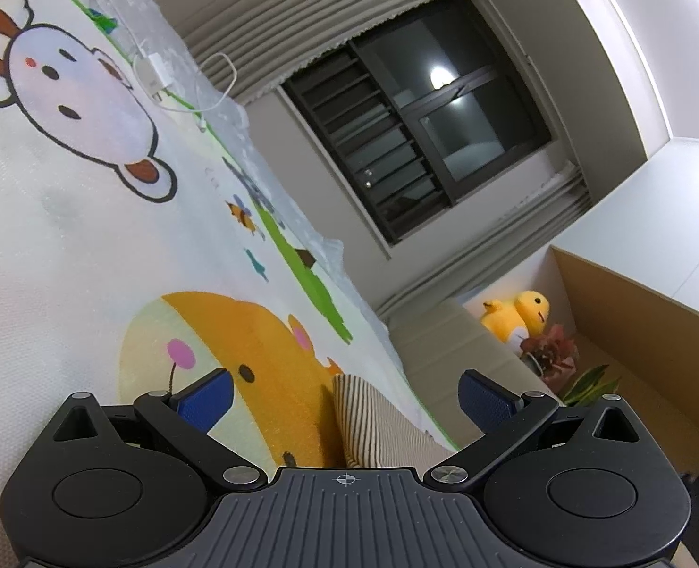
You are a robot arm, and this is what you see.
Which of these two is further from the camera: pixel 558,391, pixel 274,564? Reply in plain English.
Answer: I think pixel 558,391.
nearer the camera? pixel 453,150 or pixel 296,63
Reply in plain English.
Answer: That would be pixel 296,63.
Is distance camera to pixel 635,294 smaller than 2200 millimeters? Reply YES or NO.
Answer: YES
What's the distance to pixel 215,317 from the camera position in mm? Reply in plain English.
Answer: It's roughly 211 millimeters from the lens.
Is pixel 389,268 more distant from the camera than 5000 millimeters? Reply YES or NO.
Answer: NO
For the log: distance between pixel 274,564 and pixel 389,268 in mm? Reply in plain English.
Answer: 2221 millimeters
